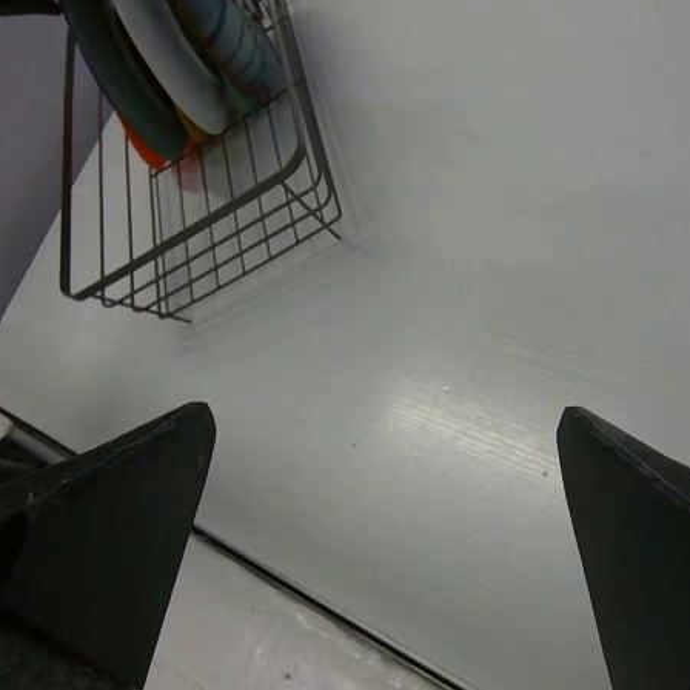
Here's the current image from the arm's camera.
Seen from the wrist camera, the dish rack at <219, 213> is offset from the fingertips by 0.136m to the left.
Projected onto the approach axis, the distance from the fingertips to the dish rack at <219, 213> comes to 0.281m.
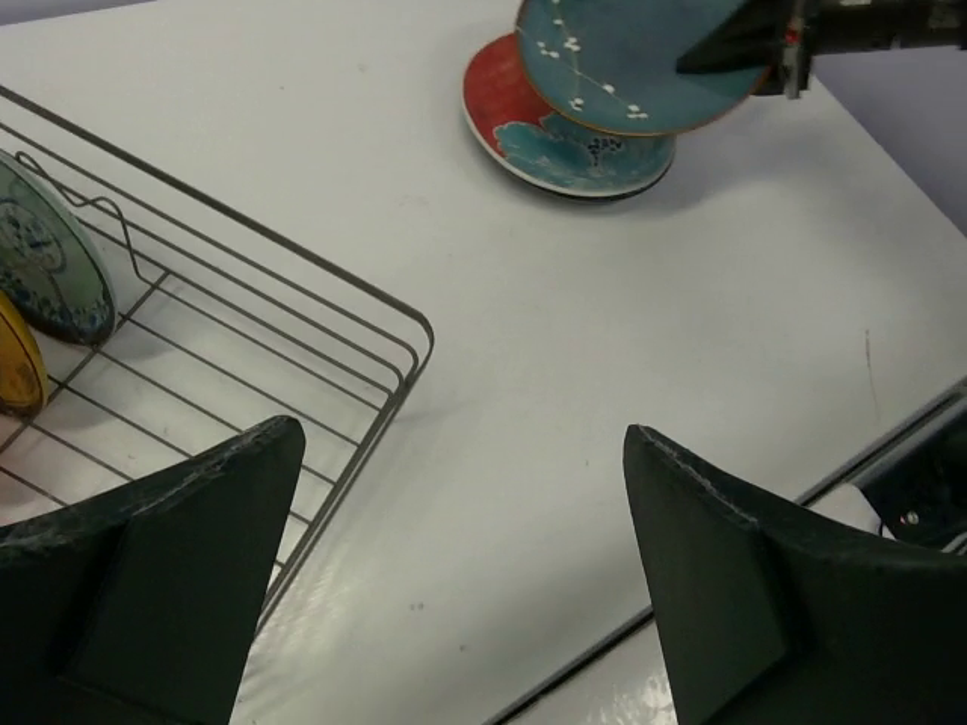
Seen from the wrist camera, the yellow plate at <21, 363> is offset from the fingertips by 0.272m to the left.
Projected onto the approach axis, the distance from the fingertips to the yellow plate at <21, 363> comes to 0.141m.
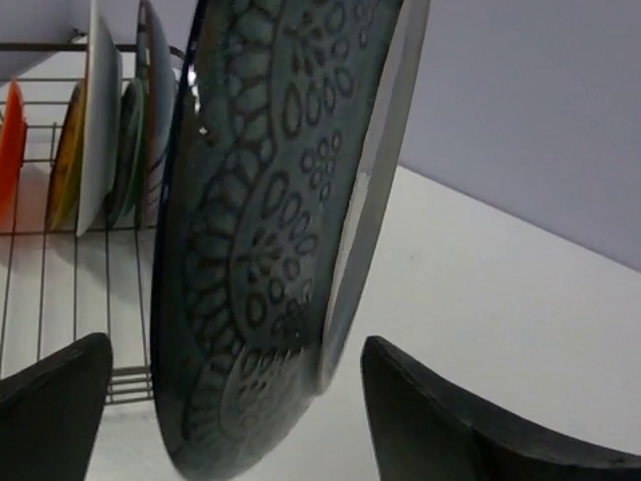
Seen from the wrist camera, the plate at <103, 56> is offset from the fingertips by 0.113m to the left.
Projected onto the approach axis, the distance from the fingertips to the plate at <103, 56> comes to 0.311m.
